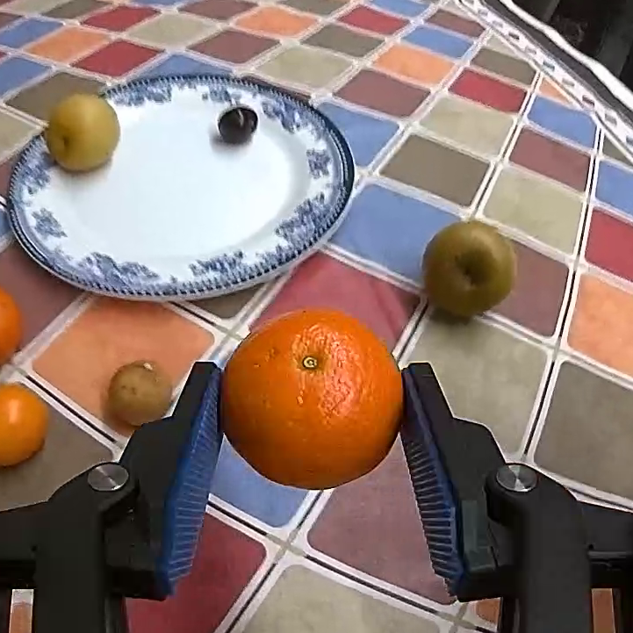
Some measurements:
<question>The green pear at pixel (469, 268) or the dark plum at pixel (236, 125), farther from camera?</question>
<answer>The dark plum.</answer>
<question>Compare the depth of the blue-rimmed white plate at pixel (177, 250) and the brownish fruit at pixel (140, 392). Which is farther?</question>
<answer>The blue-rimmed white plate.</answer>
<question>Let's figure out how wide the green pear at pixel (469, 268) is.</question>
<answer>~4.7 centimeters.</answer>
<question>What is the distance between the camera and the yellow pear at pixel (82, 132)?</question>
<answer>~30.5 centimeters.</answer>
